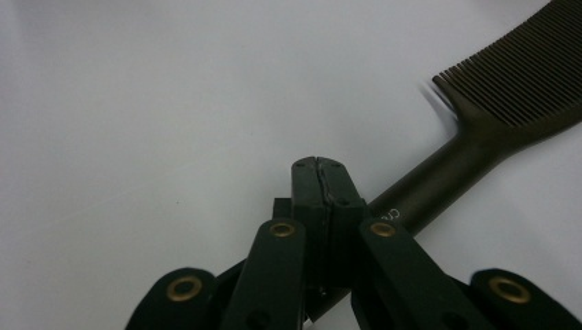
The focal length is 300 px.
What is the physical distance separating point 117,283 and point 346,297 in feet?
0.280

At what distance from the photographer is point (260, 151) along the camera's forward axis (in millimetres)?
129

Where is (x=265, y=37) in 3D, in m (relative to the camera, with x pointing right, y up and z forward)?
(-0.013, 0.064, 0.150)

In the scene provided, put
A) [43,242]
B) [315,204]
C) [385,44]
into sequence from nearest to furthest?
[315,204]
[43,242]
[385,44]

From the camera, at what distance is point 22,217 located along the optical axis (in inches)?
4.75

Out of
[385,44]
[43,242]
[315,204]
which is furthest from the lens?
[385,44]

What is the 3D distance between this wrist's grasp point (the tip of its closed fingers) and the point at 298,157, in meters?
0.019

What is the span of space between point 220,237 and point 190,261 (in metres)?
0.014

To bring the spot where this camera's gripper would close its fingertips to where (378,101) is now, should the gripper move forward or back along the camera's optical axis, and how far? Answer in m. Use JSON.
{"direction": "forward", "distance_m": 0.025}

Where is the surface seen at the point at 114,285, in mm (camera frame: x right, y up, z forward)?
(-66, -46, 112)

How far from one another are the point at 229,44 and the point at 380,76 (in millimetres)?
76

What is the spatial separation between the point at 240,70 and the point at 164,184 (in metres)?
0.064

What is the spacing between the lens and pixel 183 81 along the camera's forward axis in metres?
0.142

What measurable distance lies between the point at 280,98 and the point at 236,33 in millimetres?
44

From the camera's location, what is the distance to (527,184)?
0.404ft

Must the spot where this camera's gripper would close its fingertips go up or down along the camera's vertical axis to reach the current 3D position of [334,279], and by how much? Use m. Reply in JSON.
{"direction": "down", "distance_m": 0.023}

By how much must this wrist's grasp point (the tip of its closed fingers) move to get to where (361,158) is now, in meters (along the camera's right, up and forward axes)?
(0.022, 0.009, 0.016)

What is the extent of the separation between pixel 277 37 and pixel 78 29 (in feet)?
0.340

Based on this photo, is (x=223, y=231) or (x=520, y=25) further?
(x=520, y=25)

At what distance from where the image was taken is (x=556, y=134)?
0.422 feet

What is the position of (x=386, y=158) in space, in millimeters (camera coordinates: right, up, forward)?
(41, 2, 128)

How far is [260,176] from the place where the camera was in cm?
12.6

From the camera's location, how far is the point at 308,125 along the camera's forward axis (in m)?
0.133

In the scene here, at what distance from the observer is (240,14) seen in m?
0.156

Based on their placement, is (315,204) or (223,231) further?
(223,231)

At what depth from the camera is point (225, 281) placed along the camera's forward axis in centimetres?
6.3
